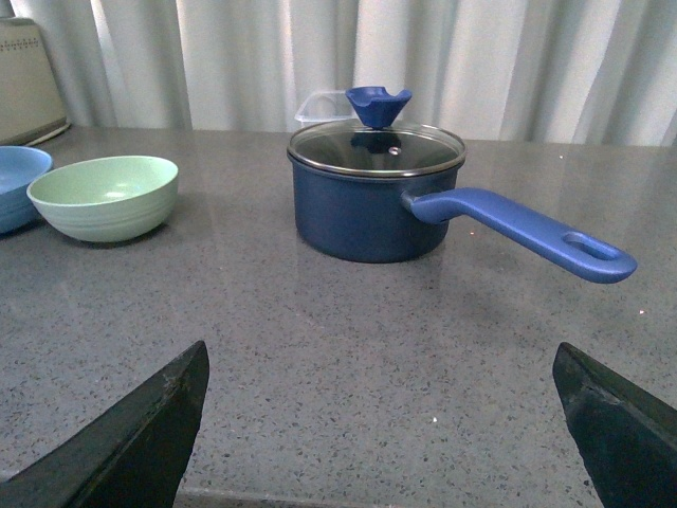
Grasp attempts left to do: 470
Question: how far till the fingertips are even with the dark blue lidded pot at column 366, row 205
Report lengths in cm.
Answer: ~26 centimeters.

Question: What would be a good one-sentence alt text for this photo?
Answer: Cookware and bowls sit on a speckled grey surface in front of pale curtains, seen between two dark gripper fingers.

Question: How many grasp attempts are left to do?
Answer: There are 470 grasp attempts left to do.

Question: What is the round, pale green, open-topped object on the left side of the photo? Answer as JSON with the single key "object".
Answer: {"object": "bowl"}

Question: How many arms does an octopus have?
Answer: An octopus has eight arms.

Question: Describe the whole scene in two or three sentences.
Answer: A dark blue pot with a glass lid and a long blue handle stands on a speckled grey surface, with a pale green bowl and a blue bowl to its left. Pale curtains hang in the background, and a clear plastic container is partly hidden behind the pot. Two dark gripper fingers reach in from the lower corners.

